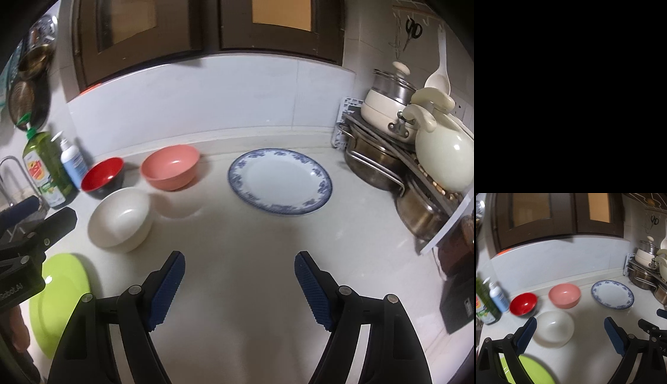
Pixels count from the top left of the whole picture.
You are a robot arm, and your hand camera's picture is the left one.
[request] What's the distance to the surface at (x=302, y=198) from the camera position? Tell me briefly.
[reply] Looks like 323 mm.
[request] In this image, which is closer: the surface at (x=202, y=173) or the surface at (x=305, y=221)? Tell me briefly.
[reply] Looks like the surface at (x=305, y=221).
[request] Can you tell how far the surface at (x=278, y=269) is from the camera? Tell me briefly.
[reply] About 233 mm from the camera.
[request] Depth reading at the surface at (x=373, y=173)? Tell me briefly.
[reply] The depth is 331 mm.
